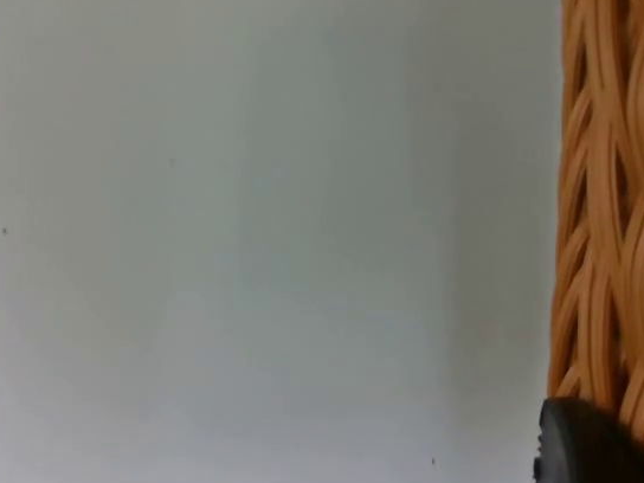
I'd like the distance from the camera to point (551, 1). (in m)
0.306 m
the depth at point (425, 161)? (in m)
0.290 m
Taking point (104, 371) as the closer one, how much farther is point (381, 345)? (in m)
0.039 m
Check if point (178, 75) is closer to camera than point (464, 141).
Yes
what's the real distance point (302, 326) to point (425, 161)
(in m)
0.082 m
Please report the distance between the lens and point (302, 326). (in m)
0.274 m
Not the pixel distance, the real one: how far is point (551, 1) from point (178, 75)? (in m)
0.161 m
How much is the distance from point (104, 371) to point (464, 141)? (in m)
0.164 m
